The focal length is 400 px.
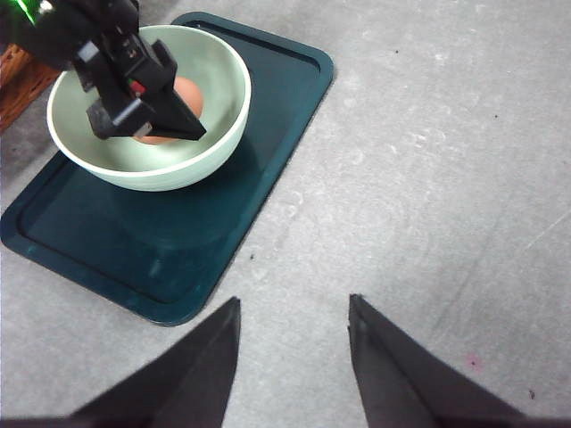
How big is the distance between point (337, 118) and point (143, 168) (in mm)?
161

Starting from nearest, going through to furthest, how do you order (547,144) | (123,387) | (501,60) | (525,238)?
1. (123,387)
2. (525,238)
3. (547,144)
4. (501,60)

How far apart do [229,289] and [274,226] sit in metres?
0.06

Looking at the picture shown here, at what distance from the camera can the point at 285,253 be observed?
286 mm

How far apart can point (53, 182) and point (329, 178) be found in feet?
0.68

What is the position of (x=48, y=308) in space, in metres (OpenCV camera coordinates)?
(-0.160, 0.063, 0.265)

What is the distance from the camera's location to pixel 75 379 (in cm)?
24.6

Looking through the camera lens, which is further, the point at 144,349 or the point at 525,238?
the point at 525,238

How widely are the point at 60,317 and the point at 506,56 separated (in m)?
0.42

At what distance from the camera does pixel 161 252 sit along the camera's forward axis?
0.28m

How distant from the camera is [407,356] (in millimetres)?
87

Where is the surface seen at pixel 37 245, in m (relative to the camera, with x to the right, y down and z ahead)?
(-0.175, 0.023, 0.278)

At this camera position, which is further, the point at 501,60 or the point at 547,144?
the point at 501,60

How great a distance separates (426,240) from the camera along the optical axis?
292mm

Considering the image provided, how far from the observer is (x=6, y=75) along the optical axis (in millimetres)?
272

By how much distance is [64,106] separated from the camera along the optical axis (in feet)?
0.84

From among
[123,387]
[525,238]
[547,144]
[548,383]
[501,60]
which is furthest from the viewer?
[501,60]

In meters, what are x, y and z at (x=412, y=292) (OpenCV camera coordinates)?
(0.081, 0.054, 0.275)

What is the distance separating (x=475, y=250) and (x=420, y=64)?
182mm

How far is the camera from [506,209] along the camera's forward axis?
0.998 ft

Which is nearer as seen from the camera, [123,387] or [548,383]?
[123,387]

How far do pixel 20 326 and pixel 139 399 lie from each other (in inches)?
9.57

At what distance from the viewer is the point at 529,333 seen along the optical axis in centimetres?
26.4
